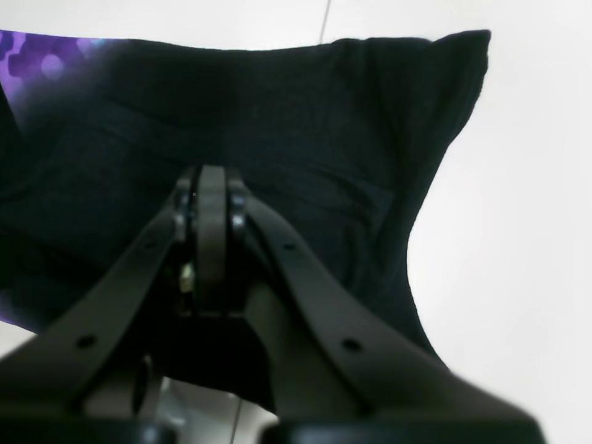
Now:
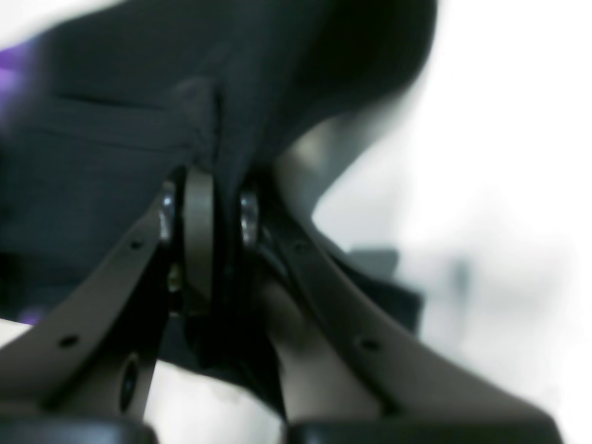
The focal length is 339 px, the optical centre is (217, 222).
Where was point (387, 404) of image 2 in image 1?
on the gripper
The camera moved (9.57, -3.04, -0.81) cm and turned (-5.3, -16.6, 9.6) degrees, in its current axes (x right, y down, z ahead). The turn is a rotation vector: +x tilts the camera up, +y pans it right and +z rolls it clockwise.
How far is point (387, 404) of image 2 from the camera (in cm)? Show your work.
Match in image 1: it moves with the camera, so can't triangulate
Depth by eye ≈ 4.4 cm
